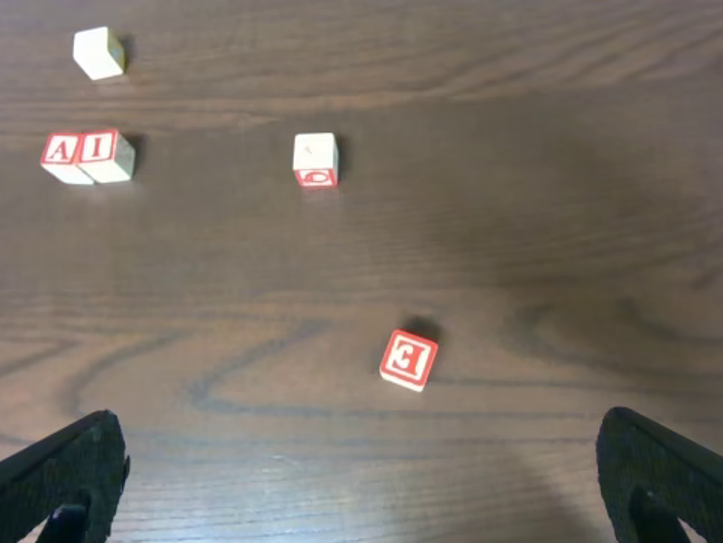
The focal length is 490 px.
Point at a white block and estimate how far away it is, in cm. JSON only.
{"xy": [98, 52], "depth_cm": 42.7}
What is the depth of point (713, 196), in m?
0.358
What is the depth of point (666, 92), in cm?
39.1
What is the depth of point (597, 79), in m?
0.401
